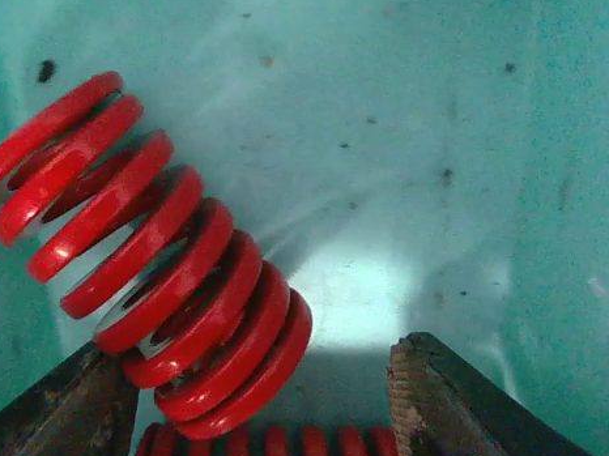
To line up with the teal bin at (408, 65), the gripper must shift right.
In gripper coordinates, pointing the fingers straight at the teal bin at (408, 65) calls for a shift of 2.7 cm right and 5.0 cm up.
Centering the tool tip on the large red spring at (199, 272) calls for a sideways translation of 0.9 cm left.
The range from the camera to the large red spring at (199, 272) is 7.5 cm.
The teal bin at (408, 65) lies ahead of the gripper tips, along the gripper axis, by 1.9 cm.
